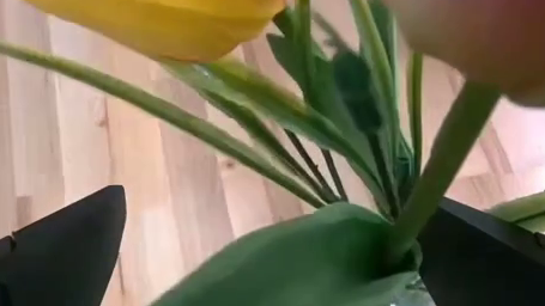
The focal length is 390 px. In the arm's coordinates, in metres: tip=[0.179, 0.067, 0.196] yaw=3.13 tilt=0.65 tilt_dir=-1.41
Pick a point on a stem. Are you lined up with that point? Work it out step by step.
Stem: pixel (419, 209)
Spot straight below the gripper: (281, 233)
Gap right in the image ≈ 0.035 m
Gap up in the image ≈ -0.003 m
Image right, in the arm's axes = (cos(yaw), sin(yaw)) = (cos(3.13), sin(3.13)) = (-1.000, 0.012)
Image up, in the arm's axes = (-sin(yaw), cos(yaw)) = (-0.012, -1.000)
Move = gap right × image right + gap up × image up = 0.035 × (-1.000, 0.012) + (-0.003) × (-0.012, -1.000) = (-0.035, 0.003) m
Goal = tip + move = (0.179, 0.067) + (-0.035, 0.003) = (0.144, 0.070) m
Distance to move = √((-0.035)² + 0.003²) = 0.035 m
Lined up (within 0.02 m)? 0.035 ≥ 0.02, so no
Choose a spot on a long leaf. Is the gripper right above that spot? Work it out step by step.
Long leaf: pixel (113, 86)
Spot straight below the gripper: (281, 233)
Gap right in the image ≈ -0.150 m
Gap up in the image ≈ 0.130 m
Image right, in the arm's axes = (cos(yaw), sin(yaw)) = (cos(3.13), sin(3.13)) = (-1.000, 0.012)
Image up, in the arm's axes = (-sin(yaw), cos(yaw)) = (-0.012, -1.000)
Move = gap right × image right + gap up × image up = -0.150 × (-1.000, 0.012) + 0.130 × (-0.012, -1.000) = (0.148, -0.132) m
Goal = tip + move = (0.179, 0.067) + (0.148, -0.132) = (0.327, -0.065) m
Distance to move = √(0.148² + (-0.132)²) = 0.198 m
Lined up (within 0.02 m)? 0.198 ≥ 0.02, so no
